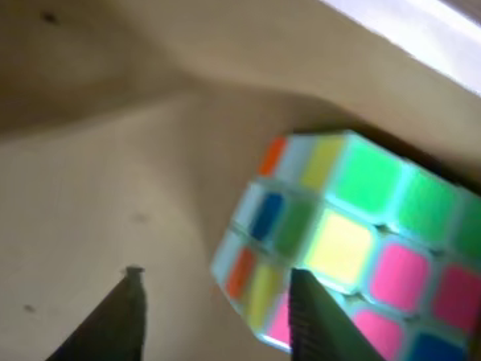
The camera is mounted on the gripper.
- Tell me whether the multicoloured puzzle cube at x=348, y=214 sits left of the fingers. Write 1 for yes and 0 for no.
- 0
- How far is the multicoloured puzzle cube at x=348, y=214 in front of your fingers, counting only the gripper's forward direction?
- 0.018 m
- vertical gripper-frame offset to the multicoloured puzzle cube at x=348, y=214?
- Up 0.009 m
